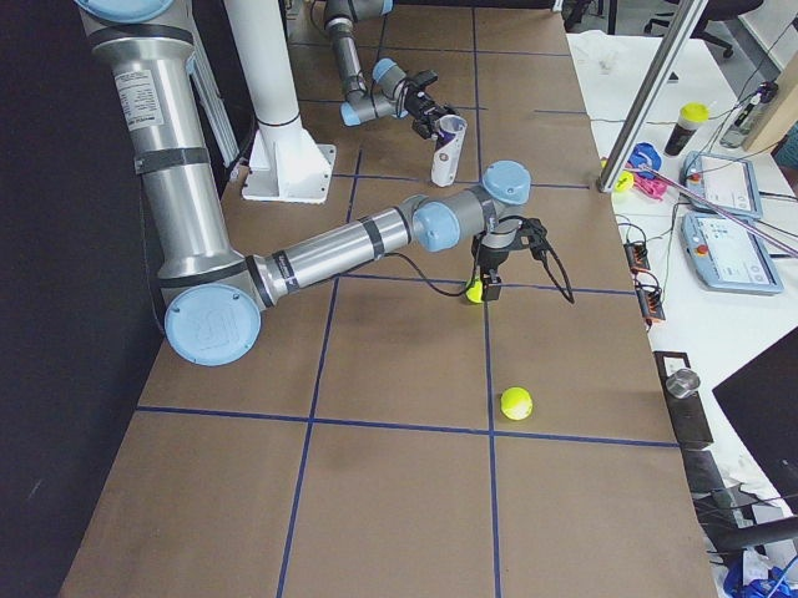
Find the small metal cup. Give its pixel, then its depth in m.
(681, 383), 1.080 m
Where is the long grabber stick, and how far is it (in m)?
(736, 218), 1.469 m
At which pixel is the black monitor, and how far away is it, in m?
(758, 401), 0.895 m
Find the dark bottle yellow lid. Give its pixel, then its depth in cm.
(691, 115), 156.2 cm
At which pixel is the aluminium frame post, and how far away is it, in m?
(686, 21), 1.018 m
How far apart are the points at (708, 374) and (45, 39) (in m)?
1.595
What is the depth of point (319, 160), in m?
1.437
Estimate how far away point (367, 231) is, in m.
0.810
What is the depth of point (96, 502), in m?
0.930
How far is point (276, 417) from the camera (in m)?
1.023
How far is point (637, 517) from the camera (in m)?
0.909
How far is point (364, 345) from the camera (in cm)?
112.6
